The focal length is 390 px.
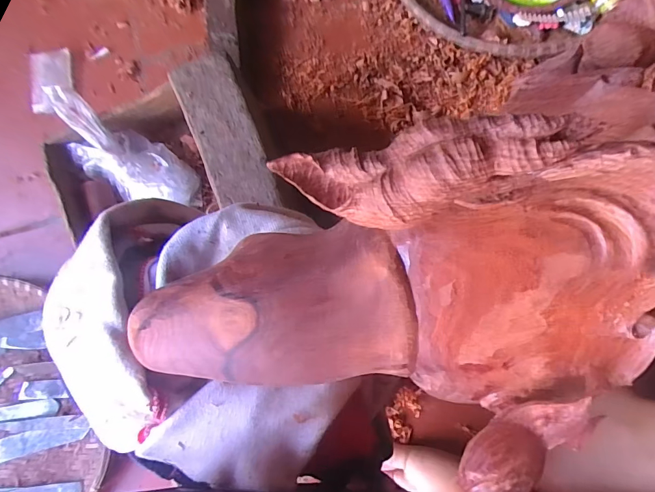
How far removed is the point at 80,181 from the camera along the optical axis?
1.311 ft

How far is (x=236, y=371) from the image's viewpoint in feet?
0.570

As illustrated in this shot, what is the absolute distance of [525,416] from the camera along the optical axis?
0.562 feet

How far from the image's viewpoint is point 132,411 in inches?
8.78

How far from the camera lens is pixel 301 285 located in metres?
0.169

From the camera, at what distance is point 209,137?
1.173 ft

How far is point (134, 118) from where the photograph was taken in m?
0.396

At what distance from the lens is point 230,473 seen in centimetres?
20.9

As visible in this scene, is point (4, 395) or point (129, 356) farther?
point (4, 395)

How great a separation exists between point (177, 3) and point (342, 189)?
0.496 metres

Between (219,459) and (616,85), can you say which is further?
(219,459)

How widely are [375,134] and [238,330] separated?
0.366 meters

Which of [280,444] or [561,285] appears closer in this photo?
[561,285]

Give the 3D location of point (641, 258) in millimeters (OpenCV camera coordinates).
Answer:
(126, 5, 156)

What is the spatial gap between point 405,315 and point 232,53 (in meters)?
0.410

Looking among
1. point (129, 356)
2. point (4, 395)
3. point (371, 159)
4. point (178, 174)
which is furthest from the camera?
point (4, 395)

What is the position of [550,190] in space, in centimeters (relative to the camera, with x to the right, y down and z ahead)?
(9.2, -2.3, 16.0)

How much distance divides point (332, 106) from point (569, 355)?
39.3cm

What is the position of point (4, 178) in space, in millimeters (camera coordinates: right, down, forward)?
(-416, -87, 502)

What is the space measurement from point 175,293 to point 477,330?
0.458 ft

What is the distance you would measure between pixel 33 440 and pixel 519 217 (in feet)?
1.883

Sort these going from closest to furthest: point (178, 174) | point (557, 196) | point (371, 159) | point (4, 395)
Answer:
point (371, 159)
point (557, 196)
point (178, 174)
point (4, 395)

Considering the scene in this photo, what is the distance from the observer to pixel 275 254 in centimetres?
18.4
